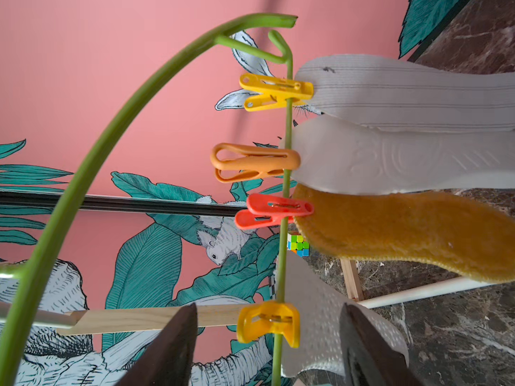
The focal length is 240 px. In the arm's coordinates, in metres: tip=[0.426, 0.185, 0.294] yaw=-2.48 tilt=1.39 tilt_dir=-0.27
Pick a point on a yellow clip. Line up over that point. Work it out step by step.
Yellow clip: at (262, 311)
Spot straight below the gripper: right of the image
Offset right in the image ≈ -0.027 m
Offset up in the image ≈ 0.001 m
Image right, in the arm's axes = (cos(yaw), sin(yaw)) = (cos(-2.48), sin(-2.48)) = (-0.789, -0.614)
Image up, in the arm's axes = (-sin(yaw), cos(yaw)) = (0.614, -0.789)
Move = offset right × image right + offset up × image up = -0.027 × (-0.789, -0.614) + 0.001 × (0.614, -0.789) = (0.022, 0.016) m
Goal = tip + move = (0.426, 0.185) + (0.022, 0.016) = (0.448, 0.201) m
Distance to move = √(0.022² + 0.016²) = 0.027 m
Lined up to begin with (within 0.02 m)? 0.027 ≥ 0.02, so no
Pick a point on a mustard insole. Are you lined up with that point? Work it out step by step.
Mustard insole: at (378, 235)
Spot straight below the gripper: right of the image
Offset right in the image ≈ -0.019 m
Offset up in the image ≈ 0.041 m
Image right, in the arm's axes = (cos(yaw), sin(yaw)) = (cos(-2.48), sin(-2.48)) = (-0.789, -0.614)
Image up, in the arm's axes = (-sin(yaw), cos(yaw)) = (0.614, -0.789)
Move = offset right × image right + offset up × image up = -0.019 × (-0.789, -0.614) + 0.041 × (0.614, -0.789) = (0.040, -0.021) m
Goal = tip + move = (0.426, 0.185) + (0.040, -0.021) = (0.466, 0.164) m
Distance to move = √(0.040² + (-0.021)²) = 0.045 m
Lined up (within 0.02 m)? 0.045 ≥ 0.02, so no
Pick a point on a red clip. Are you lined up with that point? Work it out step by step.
Red clip: at (272, 208)
Spot straight below the gripper: right of the image
Offset right in the image ≈ -0.027 m
Offset up in the image ≈ 0.053 m
Image right, in the arm's axes = (cos(yaw), sin(yaw)) = (cos(-2.48), sin(-2.48)) = (-0.789, -0.614)
Image up, in the arm's axes = (-sin(yaw), cos(yaw)) = (0.614, -0.789)
Move = offset right × image right + offset up × image up = -0.027 × (-0.789, -0.614) + 0.053 × (0.614, -0.789) = (0.054, -0.025) m
Goal = tip + move = (0.426, 0.185) + (0.054, -0.025) = (0.480, 0.160) m
Distance to move = √(0.054² + (-0.025)²) = 0.060 m
Lined up (within 0.02 m)? 0.060 ≥ 0.02, so no
